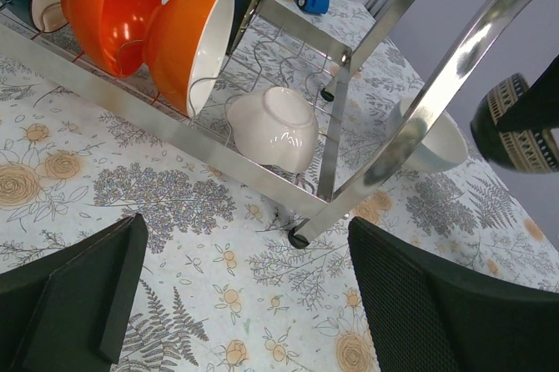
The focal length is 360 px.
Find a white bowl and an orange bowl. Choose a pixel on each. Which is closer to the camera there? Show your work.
White bowl: pixel (270, 113), depth ≈ 32.5 cm
Orange bowl: pixel (93, 4), depth ≈ 26.8 cm
Comparison: 26.8 < 32.5
Answer: orange bowl
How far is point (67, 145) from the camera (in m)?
0.318
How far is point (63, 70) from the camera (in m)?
0.281
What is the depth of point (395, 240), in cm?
11.1
